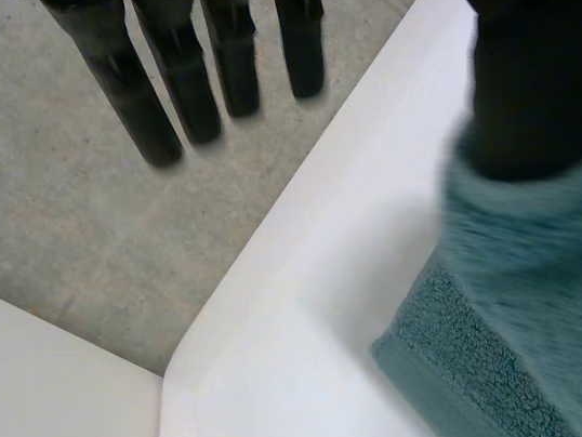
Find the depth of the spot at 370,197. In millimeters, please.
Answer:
From the viewpoint of this photo, the spot at 370,197 is 320 millimeters away.
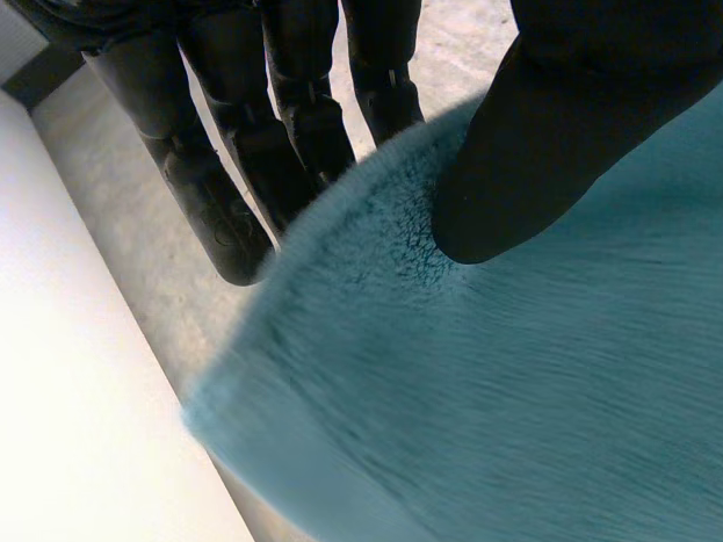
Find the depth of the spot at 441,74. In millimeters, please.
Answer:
From the viewpoint of this photo, the spot at 441,74 is 733 millimeters away.
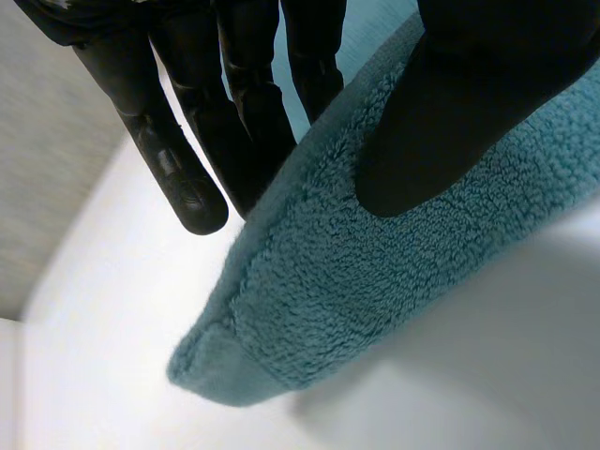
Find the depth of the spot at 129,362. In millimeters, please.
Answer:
From the viewpoint of this photo, the spot at 129,362 is 291 millimeters away.
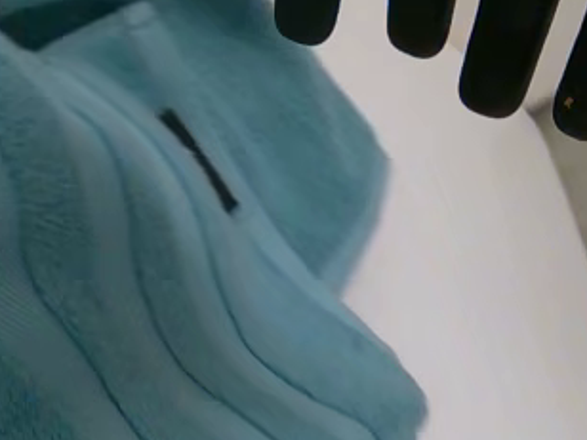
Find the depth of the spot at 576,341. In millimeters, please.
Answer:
From the viewpoint of this photo, the spot at 576,341 is 653 millimeters away.
